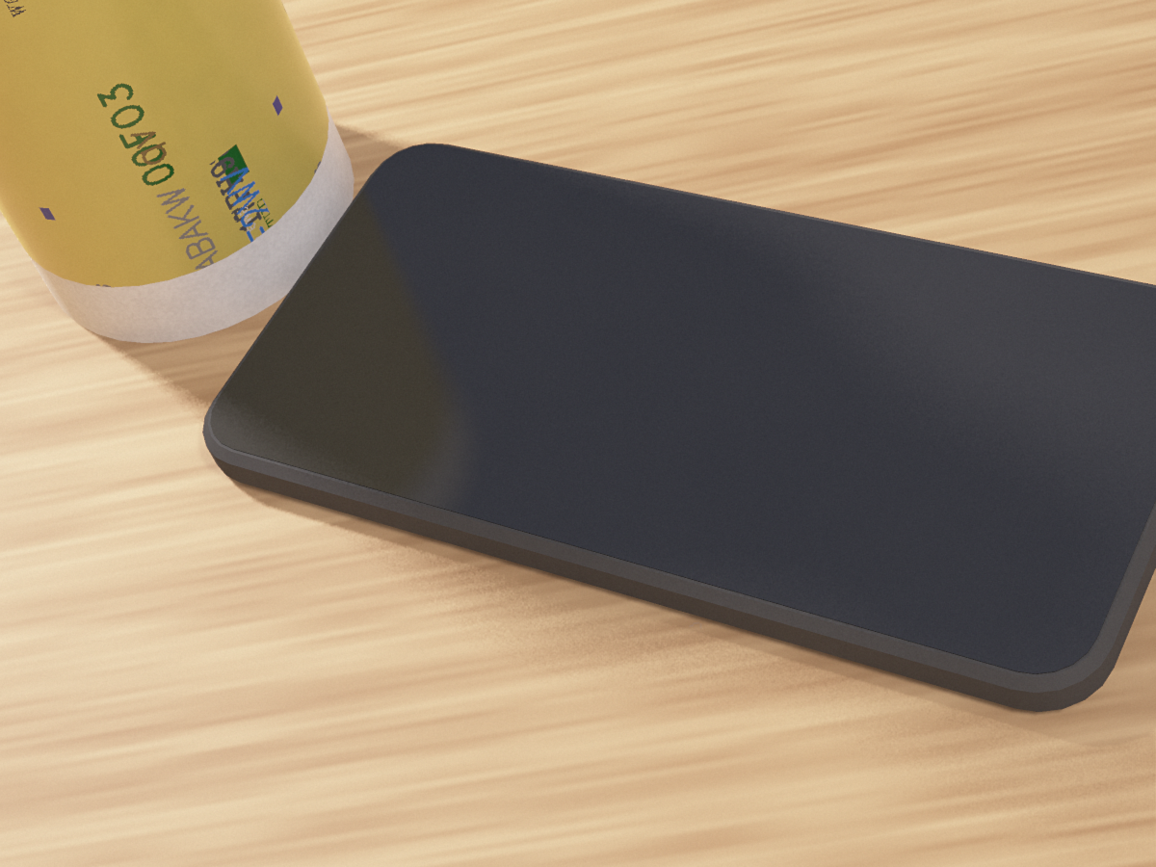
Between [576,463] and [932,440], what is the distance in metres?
0.055

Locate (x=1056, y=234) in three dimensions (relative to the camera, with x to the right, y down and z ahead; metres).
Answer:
(0.078, -0.032, 0.377)

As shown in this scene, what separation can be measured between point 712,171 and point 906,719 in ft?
0.387

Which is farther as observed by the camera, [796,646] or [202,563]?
[202,563]

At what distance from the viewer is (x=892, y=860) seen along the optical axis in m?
0.314

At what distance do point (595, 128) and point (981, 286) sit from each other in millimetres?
88

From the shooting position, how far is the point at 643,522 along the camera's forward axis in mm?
349

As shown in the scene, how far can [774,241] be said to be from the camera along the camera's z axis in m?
0.379

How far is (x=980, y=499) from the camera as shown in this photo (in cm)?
33.7

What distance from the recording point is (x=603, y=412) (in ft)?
1.197

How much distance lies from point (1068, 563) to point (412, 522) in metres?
0.103

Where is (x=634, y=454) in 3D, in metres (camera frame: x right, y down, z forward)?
(0.009, 0.003, 0.358)

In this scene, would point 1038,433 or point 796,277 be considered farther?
point 796,277

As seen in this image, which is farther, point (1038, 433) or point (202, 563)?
point (202, 563)

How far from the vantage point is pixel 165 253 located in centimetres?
39.3

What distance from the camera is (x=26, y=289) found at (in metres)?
0.428

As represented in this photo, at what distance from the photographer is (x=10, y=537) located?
390 millimetres

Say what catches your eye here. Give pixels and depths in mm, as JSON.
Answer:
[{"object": "phone", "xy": [725, 415], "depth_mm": 359}]
